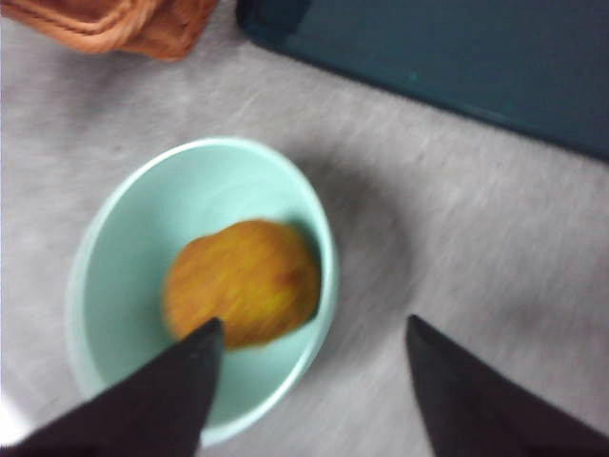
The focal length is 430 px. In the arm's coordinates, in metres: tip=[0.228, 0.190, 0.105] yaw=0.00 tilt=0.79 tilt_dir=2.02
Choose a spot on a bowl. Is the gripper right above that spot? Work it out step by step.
Bowl: at (207, 185)
Where the gripper would land: (383, 345)
Gap right in the image ≈ -0.079 m
Gap up in the image ≈ 0.077 m
Image right, in the arm's axes = (cos(yaw), sin(yaw)) = (cos(0.00), sin(0.00)) = (1.000, 0.000)
Image up, in the arm's axes = (-sin(yaw), cos(yaw)) = (0.000, 1.000)
Move = gap right · image right + gap up · image up = -0.079 · (1.000, 0.000) + 0.077 · (0.000, 1.000) = (-0.079, 0.077) m
New position = tip + move = (0.228, 0.190) + (-0.079, 0.077) = (0.149, 0.267) m
Distance to move = √((-0.079)² + 0.077²) = 0.110 m
Lined up (within 0.02 m)? 0.110 ≥ 0.02, so no
